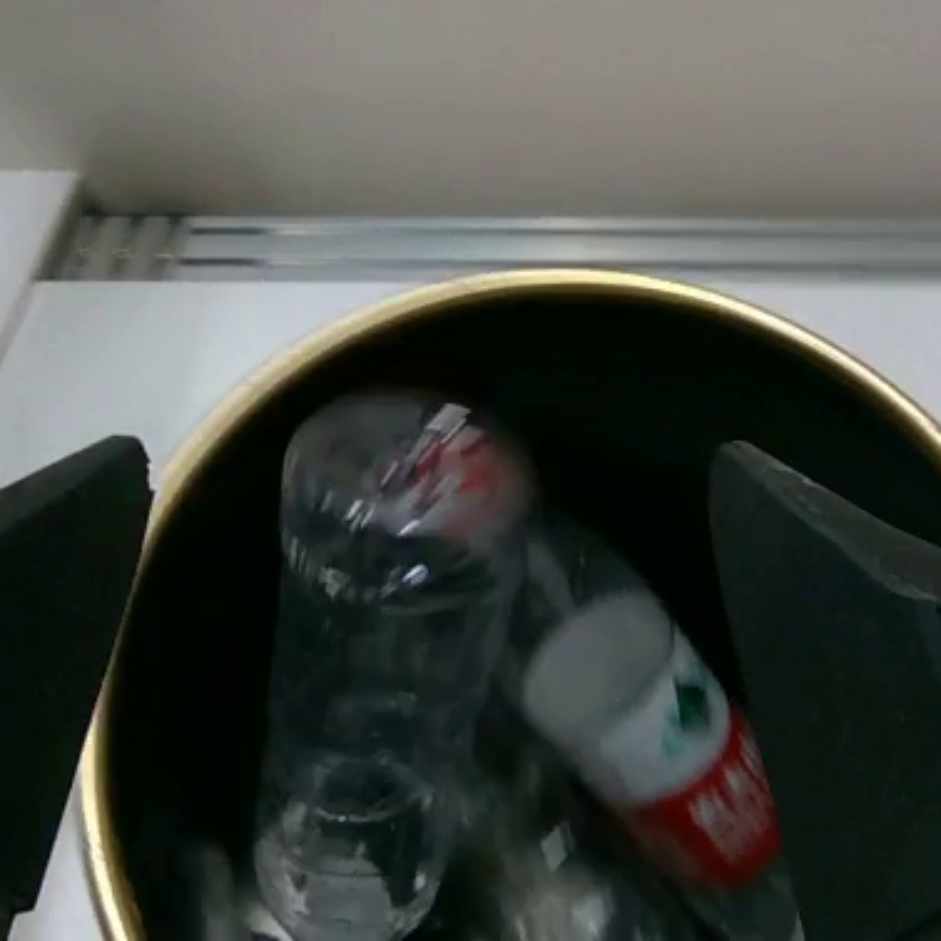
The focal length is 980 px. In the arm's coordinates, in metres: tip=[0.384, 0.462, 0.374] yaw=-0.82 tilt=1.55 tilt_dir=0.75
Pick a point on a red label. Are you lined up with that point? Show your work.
Red label: pixel (708, 830)
Spot straight below the gripper: (479, 882)
Error right in the image ≈ 0.079 m
Error up in the image ≈ -0.004 m
Image right, in the arm's axes = (cos(yaw), sin(yaw)) = (cos(-0.82), sin(-0.82)) = (0.682, -0.731)
Image up, in the arm's axes = (-sin(yaw), cos(yaw)) = (0.731, 0.682)
Move = error right × image right + error up × image up = 0.079 × (0.682, -0.731) + (-0.004) × (0.731, 0.682) = (0.051, -0.060) m
Target = tip + move = (0.384, 0.462) + (0.051, -0.060) = (0.435, 0.402) m
Distance to move = √(0.051² + (-0.060)²) = 0.079 m
Lined up (within 0.02 m)? 0.079 ≥ 0.02, so no
